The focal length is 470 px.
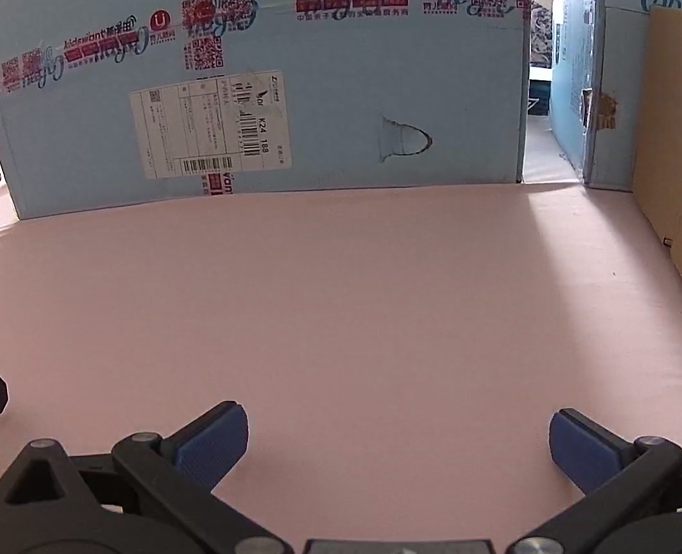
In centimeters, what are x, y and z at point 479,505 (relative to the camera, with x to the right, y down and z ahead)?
(4.1, 7.1, 13.0)

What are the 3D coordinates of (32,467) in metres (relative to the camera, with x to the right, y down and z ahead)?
(-0.062, 0.035, 0.073)

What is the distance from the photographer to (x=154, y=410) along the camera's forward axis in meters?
0.182

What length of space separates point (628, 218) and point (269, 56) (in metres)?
0.272

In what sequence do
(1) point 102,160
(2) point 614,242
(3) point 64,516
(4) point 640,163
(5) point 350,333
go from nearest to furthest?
(3) point 64,516, (5) point 350,333, (2) point 614,242, (4) point 640,163, (1) point 102,160

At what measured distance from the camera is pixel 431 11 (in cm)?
27.6

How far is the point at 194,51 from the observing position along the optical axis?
312 mm

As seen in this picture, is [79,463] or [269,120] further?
[269,120]

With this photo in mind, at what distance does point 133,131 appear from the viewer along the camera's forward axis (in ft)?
1.151

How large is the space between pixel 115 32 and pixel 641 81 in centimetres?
39.2

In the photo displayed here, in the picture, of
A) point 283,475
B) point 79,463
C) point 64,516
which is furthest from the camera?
point 283,475

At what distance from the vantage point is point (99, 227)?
0.355 metres

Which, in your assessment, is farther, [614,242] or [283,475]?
[614,242]

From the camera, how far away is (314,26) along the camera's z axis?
29.3 cm

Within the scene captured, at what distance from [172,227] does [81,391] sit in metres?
0.161

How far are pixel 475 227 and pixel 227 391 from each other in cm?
17.7

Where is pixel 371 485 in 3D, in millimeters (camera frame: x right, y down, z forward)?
(9, 67, 143)

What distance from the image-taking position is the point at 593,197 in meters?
0.308

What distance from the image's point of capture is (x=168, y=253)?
29.8 centimetres

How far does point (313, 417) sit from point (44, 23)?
0.387 metres

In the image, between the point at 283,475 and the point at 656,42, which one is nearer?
the point at 283,475

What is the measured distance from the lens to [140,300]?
9.99 inches

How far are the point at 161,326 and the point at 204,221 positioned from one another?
119 mm
